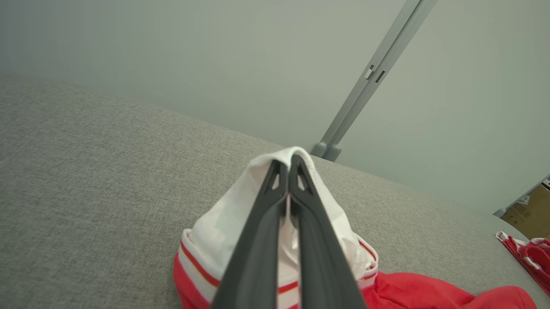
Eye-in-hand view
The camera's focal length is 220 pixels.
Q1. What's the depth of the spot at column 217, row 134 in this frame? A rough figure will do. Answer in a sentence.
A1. It's roughly 26 centimeters from the lens.

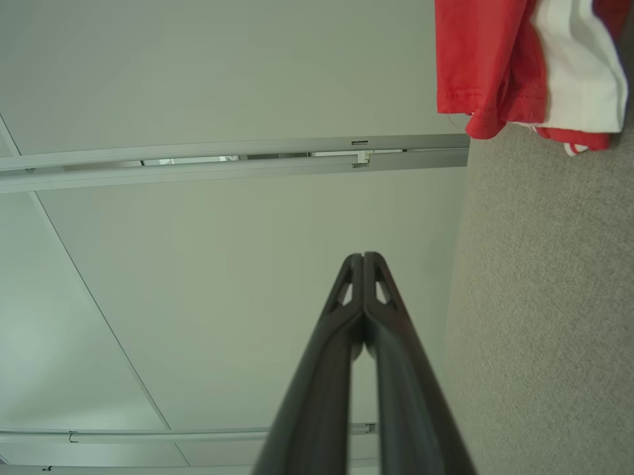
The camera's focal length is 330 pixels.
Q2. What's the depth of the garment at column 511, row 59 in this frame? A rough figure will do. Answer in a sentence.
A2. It's roughly 15 centimeters from the lens.

